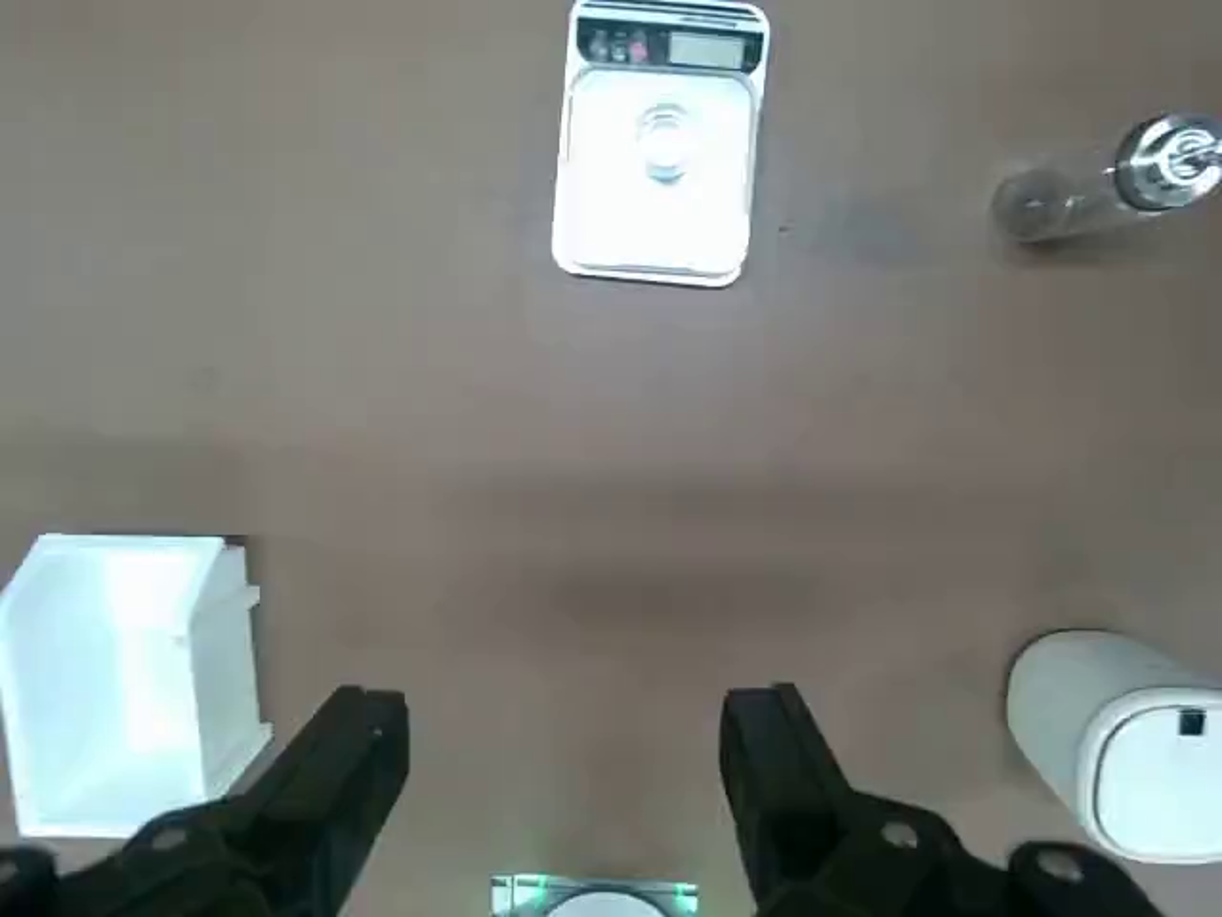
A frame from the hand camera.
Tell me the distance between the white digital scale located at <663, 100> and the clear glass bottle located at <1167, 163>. 32.2 cm
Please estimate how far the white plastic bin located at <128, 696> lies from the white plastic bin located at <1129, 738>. 81.5 cm
